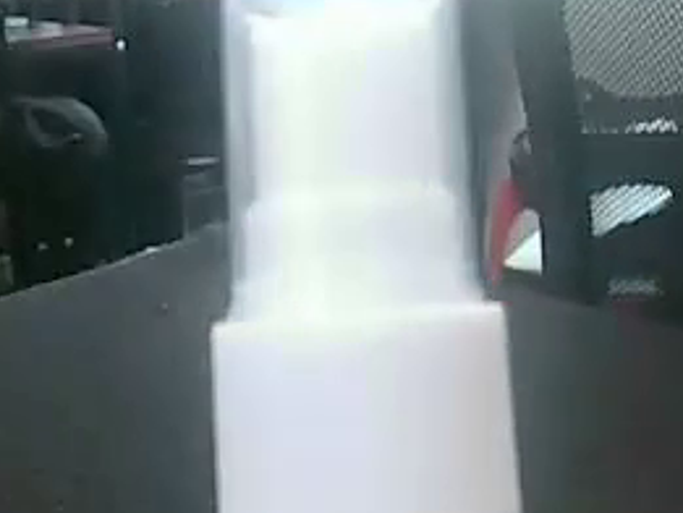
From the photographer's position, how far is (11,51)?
6.161 ft

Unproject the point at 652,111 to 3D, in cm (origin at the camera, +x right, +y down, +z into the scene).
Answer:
(15.3, -7.1, 60.5)

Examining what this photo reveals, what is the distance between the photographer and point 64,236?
5.942ft

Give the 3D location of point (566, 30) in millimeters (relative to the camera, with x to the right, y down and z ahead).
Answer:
(112, -112, 614)

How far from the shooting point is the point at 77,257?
72.06 inches

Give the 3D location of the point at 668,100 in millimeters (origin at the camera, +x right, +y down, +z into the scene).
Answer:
(159, -75, 598)

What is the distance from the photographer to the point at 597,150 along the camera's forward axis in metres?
0.632

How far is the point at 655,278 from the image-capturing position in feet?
2.113

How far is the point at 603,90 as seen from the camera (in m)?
0.616

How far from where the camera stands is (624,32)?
0.597 metres

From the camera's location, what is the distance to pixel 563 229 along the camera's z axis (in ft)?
2.157

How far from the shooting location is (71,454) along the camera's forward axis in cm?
35.8

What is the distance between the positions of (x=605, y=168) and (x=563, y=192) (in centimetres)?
2.6
